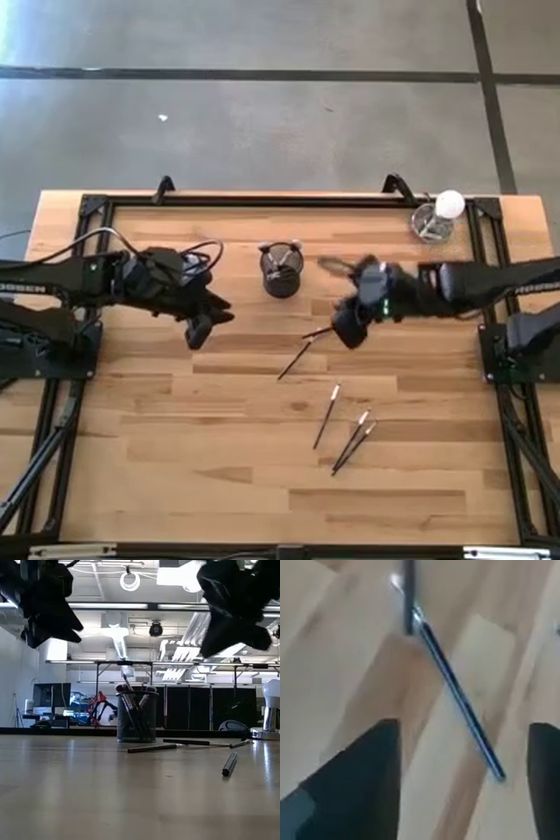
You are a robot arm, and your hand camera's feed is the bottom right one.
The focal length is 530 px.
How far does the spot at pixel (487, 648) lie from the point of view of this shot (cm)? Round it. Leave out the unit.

34

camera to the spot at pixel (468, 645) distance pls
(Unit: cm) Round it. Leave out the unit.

34

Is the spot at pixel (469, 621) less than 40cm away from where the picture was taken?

yes

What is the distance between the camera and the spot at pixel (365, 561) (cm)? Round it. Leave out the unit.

33

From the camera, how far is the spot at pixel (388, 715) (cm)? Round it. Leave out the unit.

30

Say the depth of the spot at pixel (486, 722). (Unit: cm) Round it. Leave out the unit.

32

